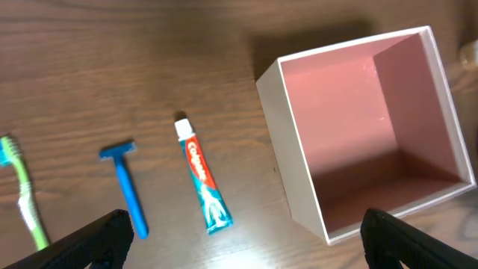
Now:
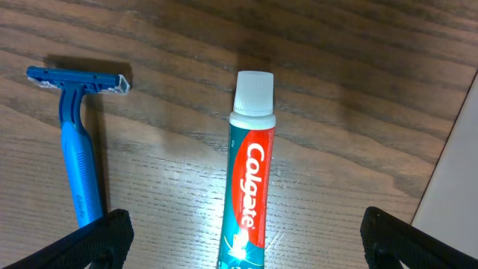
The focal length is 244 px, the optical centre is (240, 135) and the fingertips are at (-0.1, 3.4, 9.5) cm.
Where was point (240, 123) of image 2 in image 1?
[182, 138]
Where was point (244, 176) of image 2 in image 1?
[192, 157]
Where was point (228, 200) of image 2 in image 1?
[190, 171]
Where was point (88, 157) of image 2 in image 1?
[129, 179]
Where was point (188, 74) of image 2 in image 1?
[157, 133]
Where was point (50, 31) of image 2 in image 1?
[101, 138]
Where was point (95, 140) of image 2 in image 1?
[128, 173]
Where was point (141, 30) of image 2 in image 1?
[134, 125]
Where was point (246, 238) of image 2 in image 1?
[206, 185]
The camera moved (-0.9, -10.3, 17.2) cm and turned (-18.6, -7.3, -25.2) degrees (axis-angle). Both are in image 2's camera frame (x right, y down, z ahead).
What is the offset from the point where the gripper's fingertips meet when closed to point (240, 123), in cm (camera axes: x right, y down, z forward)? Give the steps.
In image 1: (182, 138)
Lens distortion: small
Without the rotation = (182, 138) rotated by (18.6, 7.3, 25.2) degrees = (233, 40)
Disparity in y = 40 − 123 = -83 px
Pixels from centre = 40 − 135 = -95 px
Depth = (focal length × move down − pixels from centre × move ahead) / disparity = (244 × (-10.3) − (-95) × 17.2) / (-83) = (-2513.2 − (-1634)) / (-83) = -879.2 / (-83) = 10.6 cm
Right of the camera = (x − centre x) × depth / focal length = (240 − 240) × 10.6 / 244 = 0.0 cm
Down from the camera = (y − centre y) × depth / focal length = (123 − 135) × 10.6 / 244 = -0.5 cm
Offset = (right, down, depth) − fingertips = (0.0, -0.5, 10.6) − (-0.1, 3.4, 9.5) = (0.1, -3.9, 1.1) cm
Between the fingers? no
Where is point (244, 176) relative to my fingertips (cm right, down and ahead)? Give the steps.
In image 1: (192, 157)
Lens distortion: small
Without the rotation = (192, 157) rotated by (18.6, 7.3, 25.2) degrees = (235, 63)
Disparity in y = 63 − 176 = -113 px
Pixels from centre = 63 − 135 = -72 px
Depth = (focal length × move down − pixels from centre × move ahead) / disparity = (244 × (-10.3) − (-72) × 17.2) / (-113) = (-2513.2 − (-1238.4)) / (-113) = -1274.8 / (-113) = 11.3 cm
Right of the camera = (x − centre x) × depth / focal length = (244 − 240) × 11.3 / 244 = 0.2 cm
Down from the camera = (y − centre y) × depth / focal length = (176 − 135) × 11.3 / 244 = 1.9 cm
Offset = (right, down, depth) − fingertips = (0.2, 1.9, 11.3) − (-0.1, 3.4, 9.5) = (0.3, -1.5, 1.8) cm
Between the fingers? no
